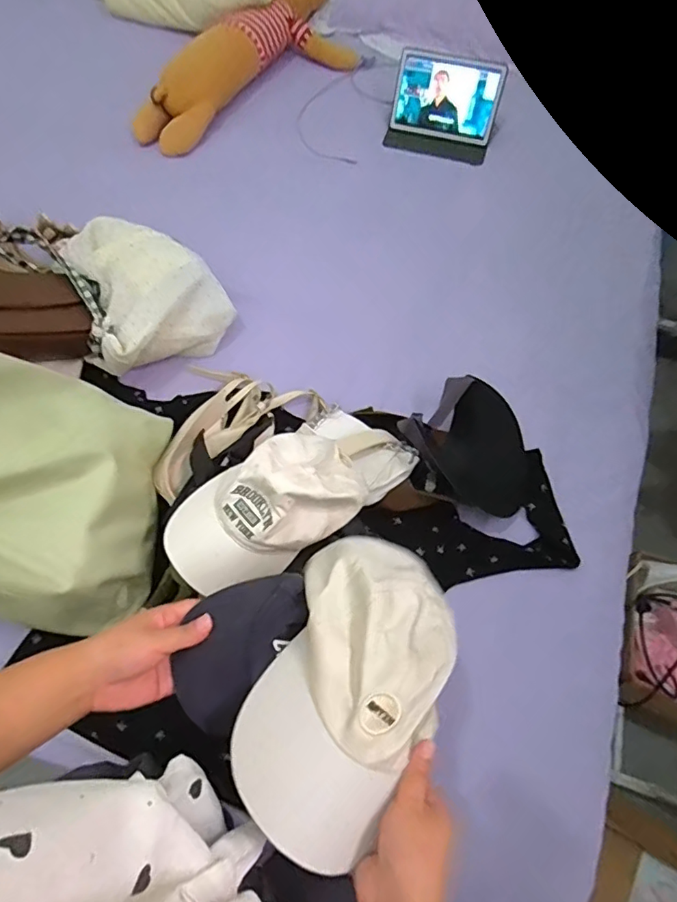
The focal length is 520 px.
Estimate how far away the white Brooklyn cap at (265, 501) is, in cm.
66.6
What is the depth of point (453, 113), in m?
1.202
